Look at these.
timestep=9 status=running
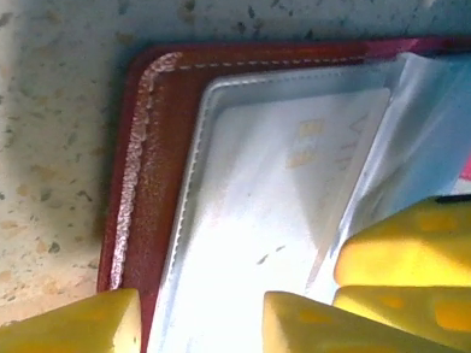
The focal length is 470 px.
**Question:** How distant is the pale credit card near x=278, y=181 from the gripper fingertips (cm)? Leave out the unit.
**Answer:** 3.3

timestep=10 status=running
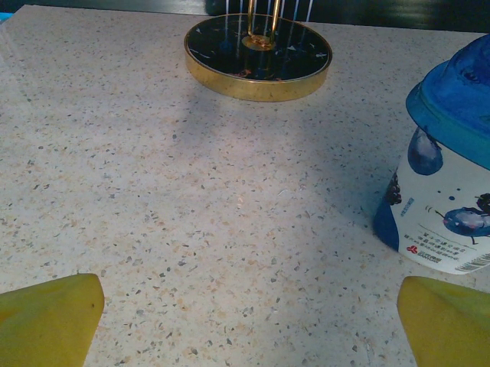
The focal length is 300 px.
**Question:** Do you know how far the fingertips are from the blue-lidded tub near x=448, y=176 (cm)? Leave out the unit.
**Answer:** 10.3

